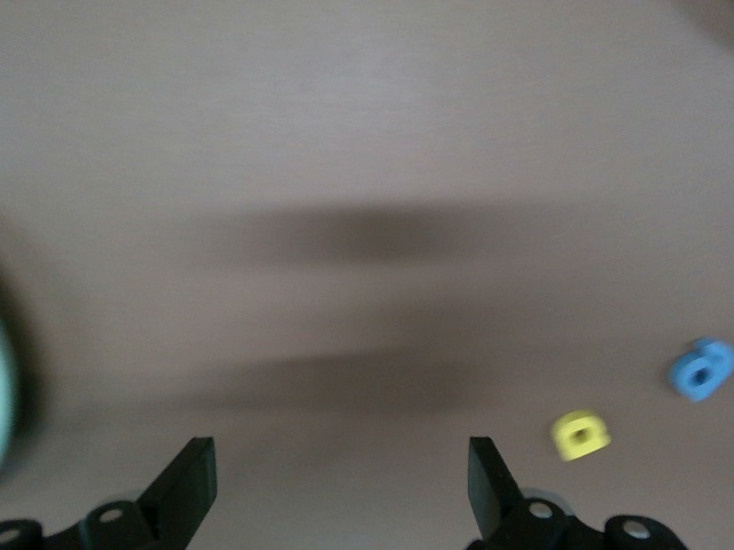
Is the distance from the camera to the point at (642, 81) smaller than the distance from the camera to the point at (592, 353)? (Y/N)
Y
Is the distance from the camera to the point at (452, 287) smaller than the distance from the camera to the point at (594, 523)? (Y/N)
Y
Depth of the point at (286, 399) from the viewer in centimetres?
The point at (286, 399) sits about 25.0 cm away.
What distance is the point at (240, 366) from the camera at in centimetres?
Close to 24.4 cm.
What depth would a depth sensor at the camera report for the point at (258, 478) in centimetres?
26.2 cm or so.
